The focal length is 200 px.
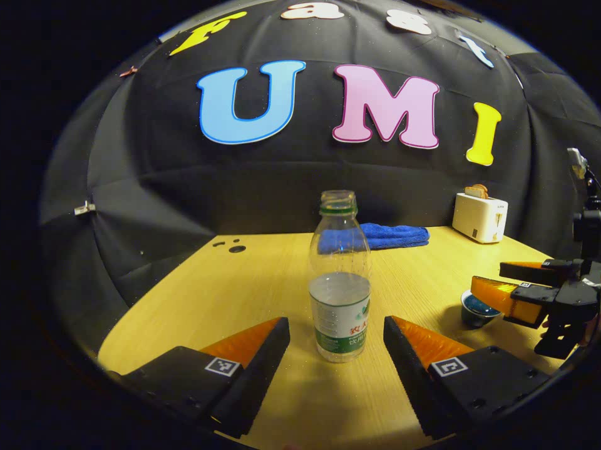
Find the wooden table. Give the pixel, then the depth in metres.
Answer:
(195, 294), 0.343 metres

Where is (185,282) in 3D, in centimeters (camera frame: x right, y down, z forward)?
(-26.6, 14.3, 38.3)

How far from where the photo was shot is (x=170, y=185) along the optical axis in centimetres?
54.4

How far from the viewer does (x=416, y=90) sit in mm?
409

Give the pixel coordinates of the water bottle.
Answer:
(340, 281)

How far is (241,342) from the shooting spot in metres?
0.11

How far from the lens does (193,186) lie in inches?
21.85

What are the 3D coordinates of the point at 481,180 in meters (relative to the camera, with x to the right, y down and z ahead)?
(0.689, -0.209, 0.523)

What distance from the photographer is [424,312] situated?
0.811ft

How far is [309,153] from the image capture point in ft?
1.71

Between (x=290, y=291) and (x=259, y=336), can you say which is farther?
(x=290, y=291)

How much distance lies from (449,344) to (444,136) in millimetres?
696

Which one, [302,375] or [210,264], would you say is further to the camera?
[210,264]

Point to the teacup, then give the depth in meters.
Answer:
[479,310], 0.169 meters

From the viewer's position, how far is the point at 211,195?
572mm

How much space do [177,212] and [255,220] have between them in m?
0.28

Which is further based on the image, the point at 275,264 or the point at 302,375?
the point at 275,264

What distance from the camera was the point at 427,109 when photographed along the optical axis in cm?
43.6

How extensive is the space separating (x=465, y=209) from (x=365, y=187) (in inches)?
15.35

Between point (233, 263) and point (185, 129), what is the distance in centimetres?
47.3
